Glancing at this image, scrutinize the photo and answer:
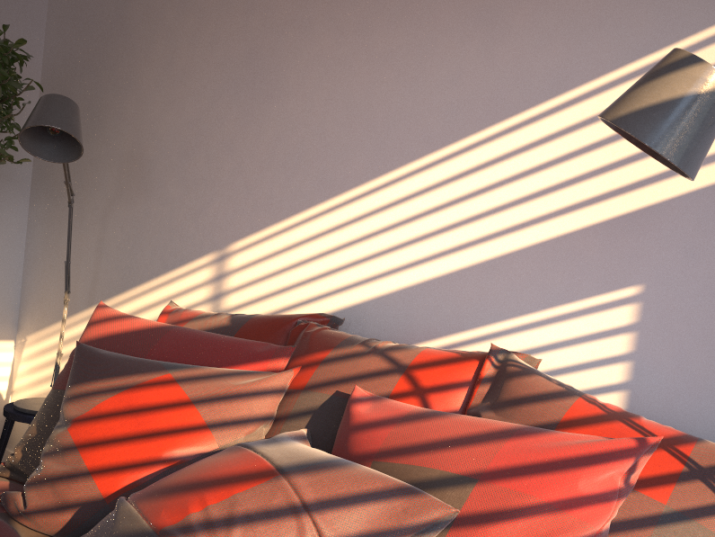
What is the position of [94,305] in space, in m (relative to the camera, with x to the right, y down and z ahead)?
(-1.14, 0.16, 3.48)

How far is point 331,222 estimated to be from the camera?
2.57 meters

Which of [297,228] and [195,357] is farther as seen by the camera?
[297,228]

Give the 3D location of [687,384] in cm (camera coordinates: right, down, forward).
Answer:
(75, 26, 179)

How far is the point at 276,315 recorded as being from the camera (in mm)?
2444

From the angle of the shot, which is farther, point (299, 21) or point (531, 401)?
point (299, 21)

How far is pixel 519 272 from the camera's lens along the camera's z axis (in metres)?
2.10

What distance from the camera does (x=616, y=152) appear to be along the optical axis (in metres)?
1.95

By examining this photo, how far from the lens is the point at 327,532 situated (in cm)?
131

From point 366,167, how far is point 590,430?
3.88 ft

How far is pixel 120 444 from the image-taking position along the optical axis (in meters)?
1.83

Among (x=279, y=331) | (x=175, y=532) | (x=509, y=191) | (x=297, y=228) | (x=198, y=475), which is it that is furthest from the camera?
(x=297, y=228)

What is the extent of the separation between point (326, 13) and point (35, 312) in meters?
2.12

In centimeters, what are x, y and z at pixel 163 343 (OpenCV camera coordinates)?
(-54, 21, 224)

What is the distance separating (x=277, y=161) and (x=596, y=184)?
1185mm

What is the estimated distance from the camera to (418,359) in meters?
1.98

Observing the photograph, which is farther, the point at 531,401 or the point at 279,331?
the point at 279,331

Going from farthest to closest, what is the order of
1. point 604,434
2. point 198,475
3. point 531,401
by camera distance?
1. point 531,401
2. point 604,434
3. point 198,475

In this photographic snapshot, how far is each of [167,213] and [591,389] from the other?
6.17 ft

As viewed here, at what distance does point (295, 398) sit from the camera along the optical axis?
6.68ft

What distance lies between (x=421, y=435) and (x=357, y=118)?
4.12ft

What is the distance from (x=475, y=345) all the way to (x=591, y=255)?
16.1 inches

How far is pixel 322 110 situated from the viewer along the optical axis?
2637 mm
